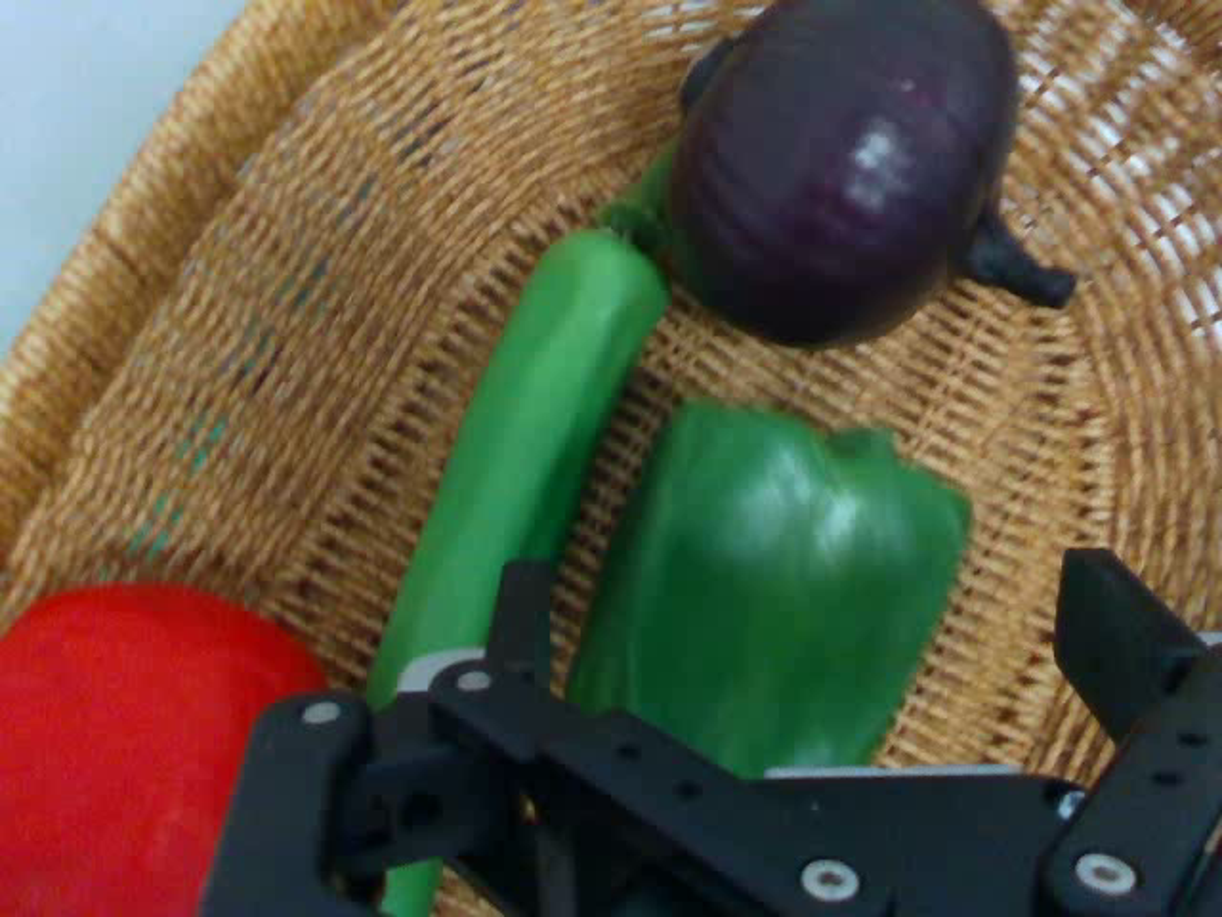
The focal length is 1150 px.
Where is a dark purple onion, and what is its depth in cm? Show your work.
Location: (841, 163)
Edge pixels: (669, 195), (1008, 140)
Apparent size = √((1008 - 669)² + (195 - 140)²) = 343 px
Physical size ≈ 6.8 cm
Distance = focal length × physical size / apparent size = 1150 × 6.8 / 343 = 22.8 cm
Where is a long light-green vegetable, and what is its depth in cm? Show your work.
Location: (527, 440)
Edge pixels: (453, 453), (578, 506)
Apparent size = √((578 - 453)² + (506 - 453)²) = 136 px
Physical size ≈ 3.0 cm
Distance = focal length × physical size / apparent size = 1150 × 3.0 / 136 = 25.4 cm
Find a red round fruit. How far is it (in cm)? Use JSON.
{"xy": [136, 746], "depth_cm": 20.6}
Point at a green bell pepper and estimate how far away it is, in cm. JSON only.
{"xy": [785, 575], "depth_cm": 20.6}
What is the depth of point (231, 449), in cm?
27.5
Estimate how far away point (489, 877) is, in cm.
13.7
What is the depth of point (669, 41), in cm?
28.7
